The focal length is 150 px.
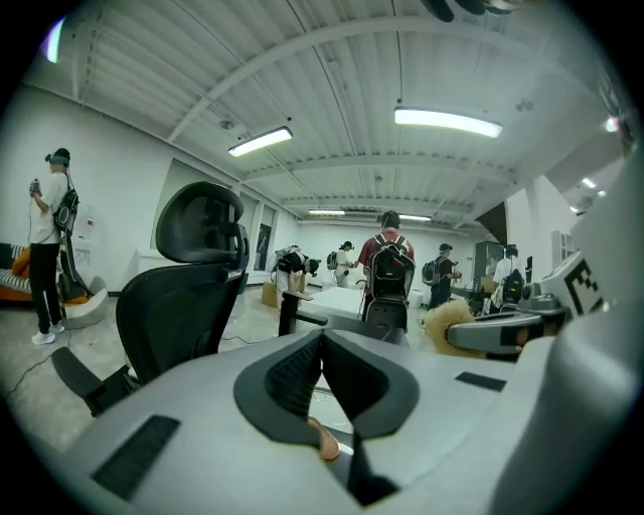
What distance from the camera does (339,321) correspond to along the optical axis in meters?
0.74

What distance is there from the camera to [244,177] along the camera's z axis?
3.27 meters

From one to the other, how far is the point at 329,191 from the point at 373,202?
1.18m

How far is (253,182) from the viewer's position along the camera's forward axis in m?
3.54

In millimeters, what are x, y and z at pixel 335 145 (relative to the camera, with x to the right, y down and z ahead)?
(206, -1742, 2121)

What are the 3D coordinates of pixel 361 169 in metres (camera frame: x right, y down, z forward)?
(0.740, -1.604, 2.613)

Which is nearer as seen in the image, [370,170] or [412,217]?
[370,170]

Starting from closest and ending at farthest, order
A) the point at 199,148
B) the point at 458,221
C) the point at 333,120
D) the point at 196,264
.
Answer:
1. the point at 196,264
2. the point at 333,120
3. the point at 199,148
4. the point at 458,221

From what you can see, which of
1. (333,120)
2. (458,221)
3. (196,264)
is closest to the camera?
(196,264)

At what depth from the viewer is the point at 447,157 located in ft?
5.65

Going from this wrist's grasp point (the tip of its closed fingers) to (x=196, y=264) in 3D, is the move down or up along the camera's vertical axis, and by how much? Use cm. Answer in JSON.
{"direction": "up", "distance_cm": 3.4}

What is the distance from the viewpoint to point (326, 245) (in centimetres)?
466.3

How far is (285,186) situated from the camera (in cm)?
373.8

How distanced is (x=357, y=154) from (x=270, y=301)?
3.13 metres

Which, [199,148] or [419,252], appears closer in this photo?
[199,148]

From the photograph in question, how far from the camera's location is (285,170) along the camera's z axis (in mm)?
2802

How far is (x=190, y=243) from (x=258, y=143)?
7.437 feet

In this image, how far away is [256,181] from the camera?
352.8 centimetres

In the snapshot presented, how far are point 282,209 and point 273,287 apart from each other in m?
2.78

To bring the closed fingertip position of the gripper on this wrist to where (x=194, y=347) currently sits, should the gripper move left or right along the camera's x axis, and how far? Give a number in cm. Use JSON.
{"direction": "left", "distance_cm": 40.6}

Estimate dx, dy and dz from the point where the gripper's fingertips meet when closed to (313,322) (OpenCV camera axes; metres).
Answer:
(-0.035, 0.151, 0.317)

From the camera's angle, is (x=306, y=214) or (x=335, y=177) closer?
(x=335, y=177)

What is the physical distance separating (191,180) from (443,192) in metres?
5.31

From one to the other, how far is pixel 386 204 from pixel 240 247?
388.3 centimetres

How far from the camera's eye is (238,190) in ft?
11.27

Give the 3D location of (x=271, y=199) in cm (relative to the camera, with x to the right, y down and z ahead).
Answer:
(-153.3, -161.6, 424.2)

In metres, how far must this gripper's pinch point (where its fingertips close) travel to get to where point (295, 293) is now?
0.38
